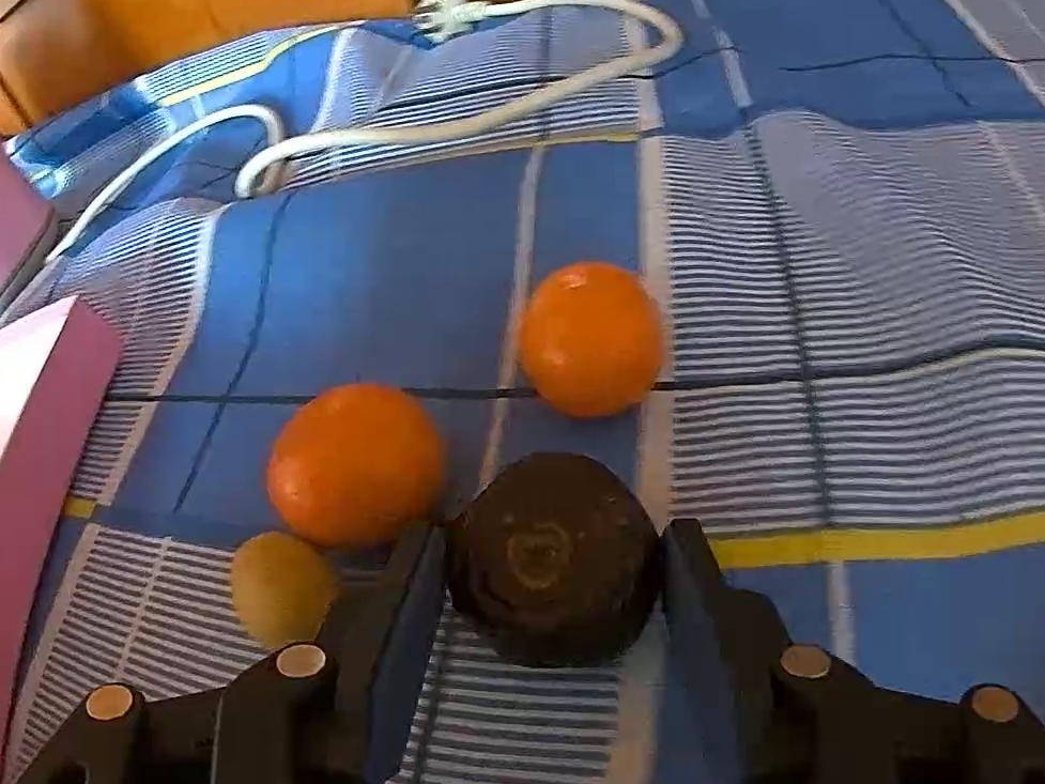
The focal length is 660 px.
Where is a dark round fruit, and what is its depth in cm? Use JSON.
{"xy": [555, 551], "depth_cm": 10.4}
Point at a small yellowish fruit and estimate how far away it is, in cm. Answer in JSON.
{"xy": [282, 581], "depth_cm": 12.6}
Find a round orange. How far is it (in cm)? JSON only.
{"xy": [359, 460], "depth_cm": 13.3}
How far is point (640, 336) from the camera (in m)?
0.148
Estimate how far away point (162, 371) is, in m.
0.217
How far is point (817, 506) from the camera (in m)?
0.131
